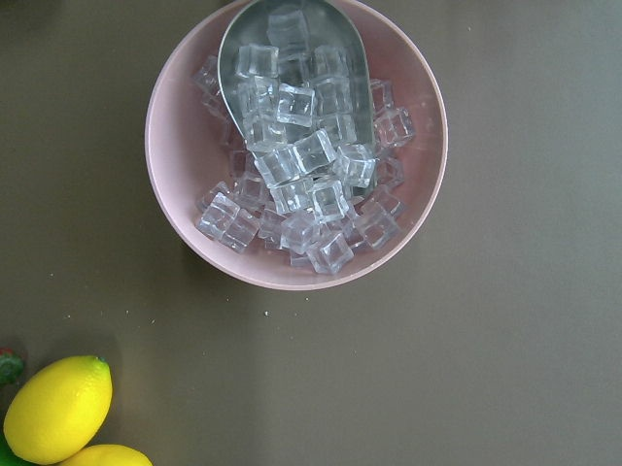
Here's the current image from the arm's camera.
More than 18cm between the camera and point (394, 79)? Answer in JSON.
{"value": true}
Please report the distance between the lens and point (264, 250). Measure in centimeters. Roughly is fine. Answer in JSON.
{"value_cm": 35}
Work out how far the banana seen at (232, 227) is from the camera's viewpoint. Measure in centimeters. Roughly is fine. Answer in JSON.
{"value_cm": null}
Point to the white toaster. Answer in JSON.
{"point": null}
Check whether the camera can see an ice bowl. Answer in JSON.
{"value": true}
